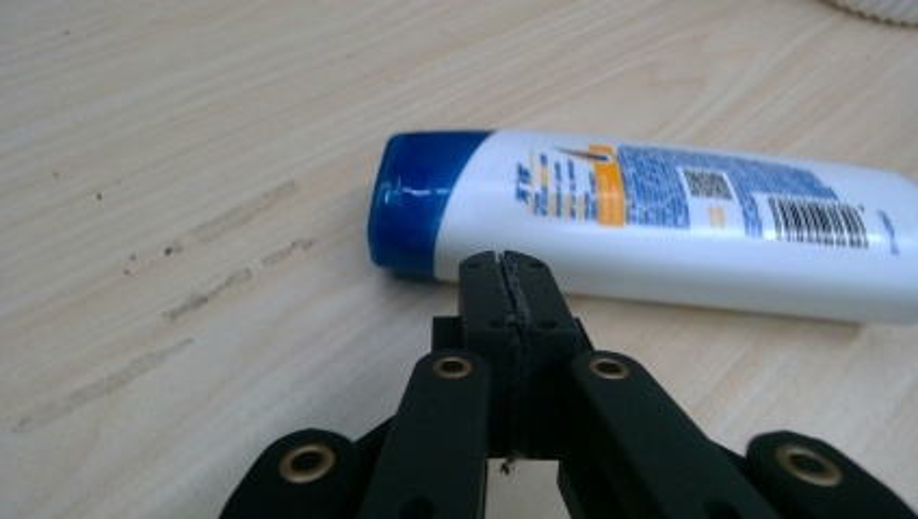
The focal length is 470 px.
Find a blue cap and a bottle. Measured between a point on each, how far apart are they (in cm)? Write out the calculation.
Blue cap: at (425, 156), depth ~ 14.2 cm
Bottle: at (663, 223), depth ~ 13.5 cm
Offset across the image ~ 7.2 cm
Depth offset = 14.2 - 13.5 = 0.7 cm
Straight-line distance = sqrt(offset across the image**2 + depth offset**2) = sqrt(7.2**2 + 0.7**2) = 7.2 cm
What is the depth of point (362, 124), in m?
0.197
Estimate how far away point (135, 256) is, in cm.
16.1
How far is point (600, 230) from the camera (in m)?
0.135
